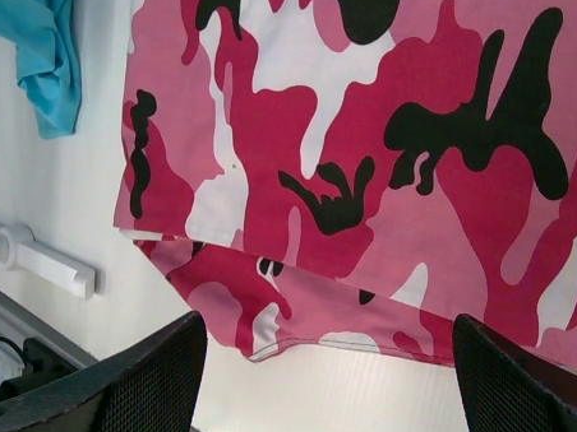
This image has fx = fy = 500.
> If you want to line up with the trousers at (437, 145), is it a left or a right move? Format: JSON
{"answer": "right"}
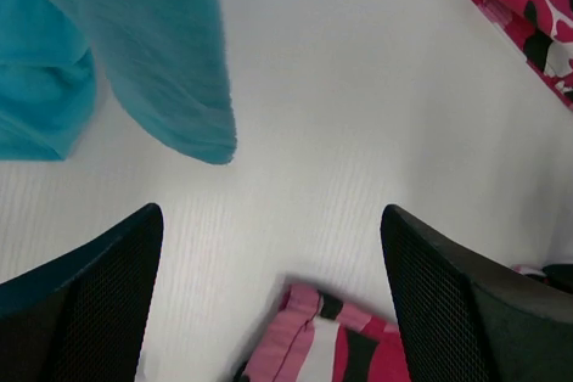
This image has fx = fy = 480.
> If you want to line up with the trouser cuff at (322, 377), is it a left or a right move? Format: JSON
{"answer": "right"}
